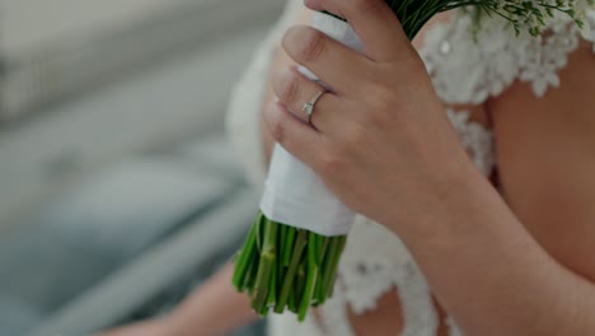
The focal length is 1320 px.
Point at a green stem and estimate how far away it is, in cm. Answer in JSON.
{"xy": [291, 270], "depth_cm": 71.9}
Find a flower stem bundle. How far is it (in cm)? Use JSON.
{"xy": [286, 267], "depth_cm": 72.2}
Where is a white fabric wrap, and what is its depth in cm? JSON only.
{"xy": [299, 178], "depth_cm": 68.7}
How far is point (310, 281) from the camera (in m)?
0.727
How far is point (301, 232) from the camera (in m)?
0.709
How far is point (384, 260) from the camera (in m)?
0.791
